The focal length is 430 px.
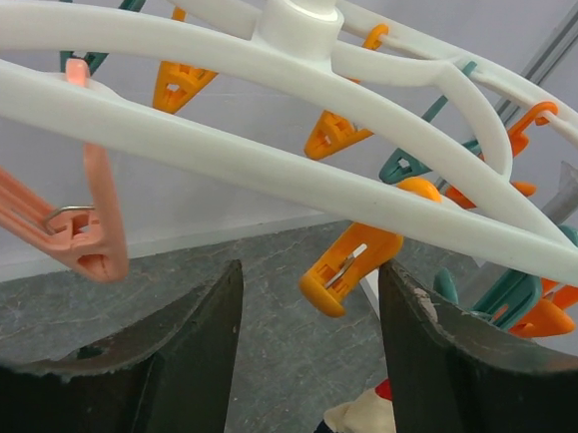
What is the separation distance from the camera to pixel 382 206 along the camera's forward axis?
0.338 ft

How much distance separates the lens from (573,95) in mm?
646

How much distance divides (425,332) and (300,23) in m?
0.089

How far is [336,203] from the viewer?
0.101 meters

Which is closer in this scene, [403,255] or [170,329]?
[170,329]

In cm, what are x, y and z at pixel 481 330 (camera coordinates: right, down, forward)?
(3.8, 2.3, 8.3)

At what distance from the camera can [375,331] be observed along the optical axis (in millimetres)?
626

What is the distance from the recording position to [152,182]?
0.539 m

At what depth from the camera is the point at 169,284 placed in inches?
22.65

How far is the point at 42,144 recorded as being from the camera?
438 millimetres

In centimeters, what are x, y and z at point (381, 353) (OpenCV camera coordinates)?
(13.2, 19.4, 60.4)

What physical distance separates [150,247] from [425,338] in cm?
56.1

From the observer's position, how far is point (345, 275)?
0.424 feet

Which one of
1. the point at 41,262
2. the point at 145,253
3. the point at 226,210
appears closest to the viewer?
the point at 41,262

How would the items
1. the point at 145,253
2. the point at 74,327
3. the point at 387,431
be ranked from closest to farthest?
the point at 387,431 < the point at 74,327 < the point at 145,253

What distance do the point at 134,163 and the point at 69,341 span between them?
0.211 m

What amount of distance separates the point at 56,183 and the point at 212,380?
17.61 inches

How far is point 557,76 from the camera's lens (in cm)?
66.4

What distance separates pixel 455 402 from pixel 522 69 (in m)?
0.765

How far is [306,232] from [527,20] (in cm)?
45.5

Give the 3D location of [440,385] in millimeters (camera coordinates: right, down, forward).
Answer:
(27, 30, 74)

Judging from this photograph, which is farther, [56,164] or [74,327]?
[74,327]
